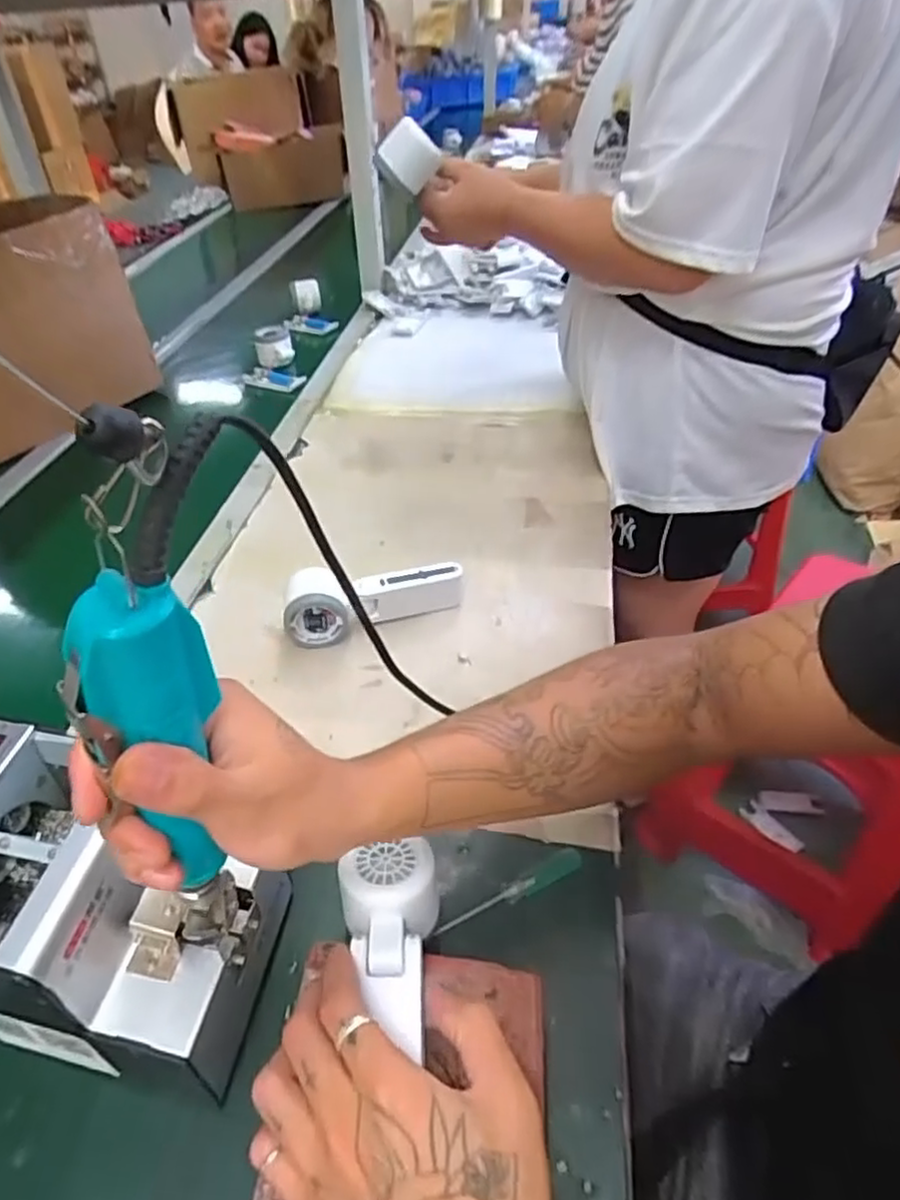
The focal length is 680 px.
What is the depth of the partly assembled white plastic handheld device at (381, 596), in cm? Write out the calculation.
Edges: (283, 609), (460, 603)
Real size ≈ 16.4 cm
Size in pixels = √((460 - 283)² + (609 - 603)²) = 177 px
Depth = focal length · real size / size in pixels = 680 · 16.4 / 177 = 63.0 cm
